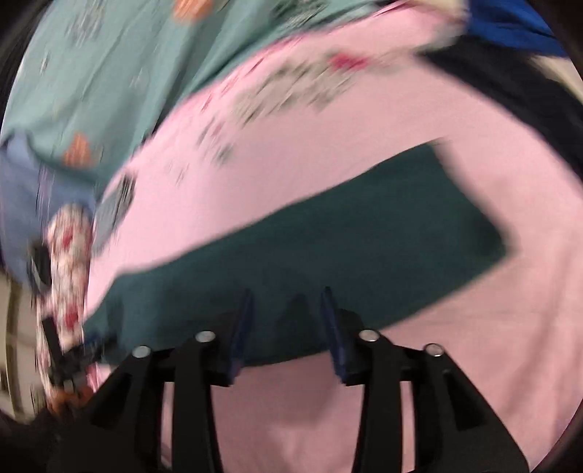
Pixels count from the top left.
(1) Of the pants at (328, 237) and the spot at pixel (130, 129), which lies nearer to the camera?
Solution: pants at (328, 237)
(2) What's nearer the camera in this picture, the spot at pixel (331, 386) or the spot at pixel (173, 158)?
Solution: spot at pixel (331, 386)
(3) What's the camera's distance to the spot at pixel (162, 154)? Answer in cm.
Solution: 48.3
